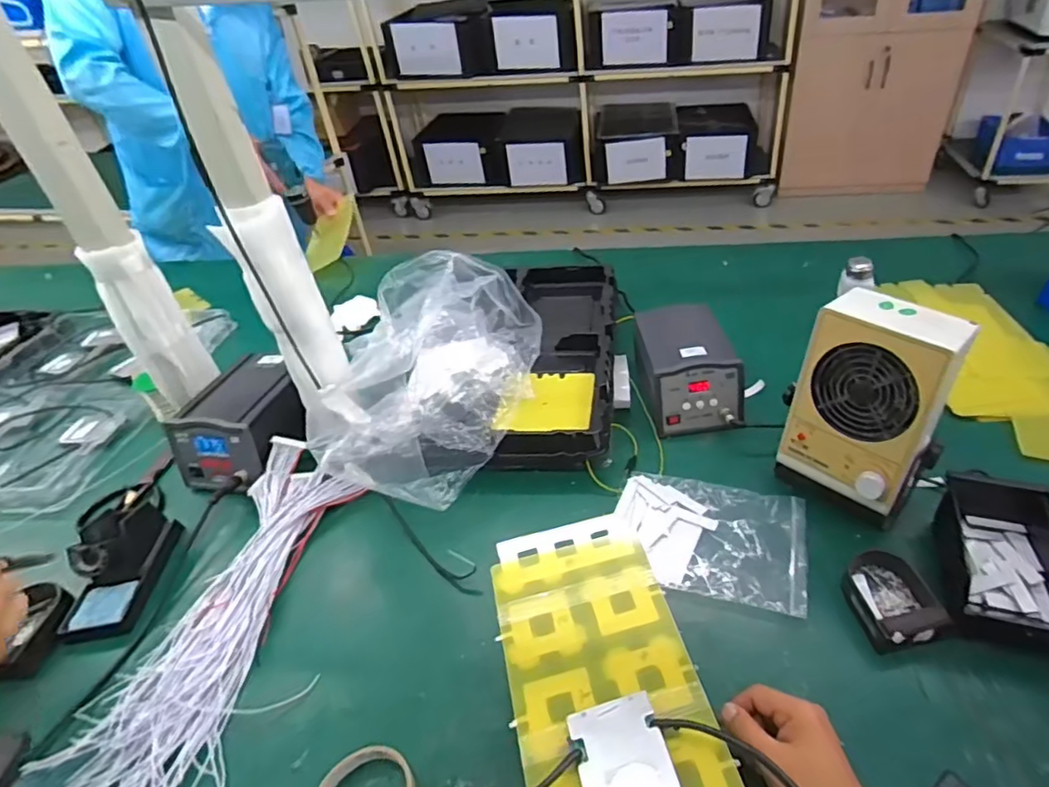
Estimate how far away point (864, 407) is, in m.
0.637
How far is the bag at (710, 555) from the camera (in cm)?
72.4
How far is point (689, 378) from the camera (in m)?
0.841
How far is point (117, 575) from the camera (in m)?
0.656
